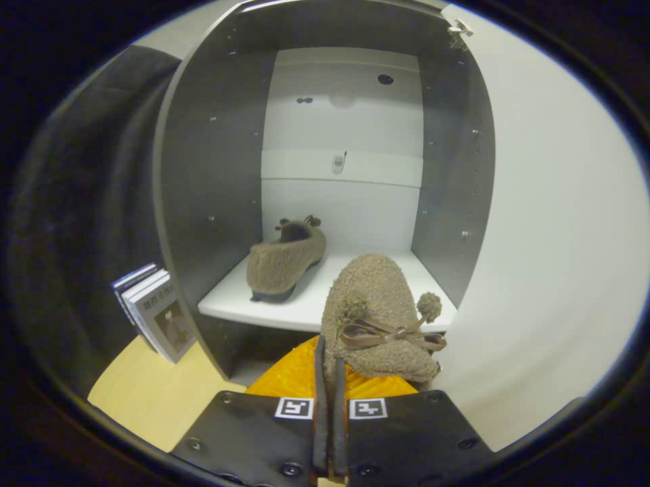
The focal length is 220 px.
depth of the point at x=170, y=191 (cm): 19.1
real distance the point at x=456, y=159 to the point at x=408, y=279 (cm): 23.2
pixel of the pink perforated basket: pink perforated basket not visible
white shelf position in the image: x=276, y=307
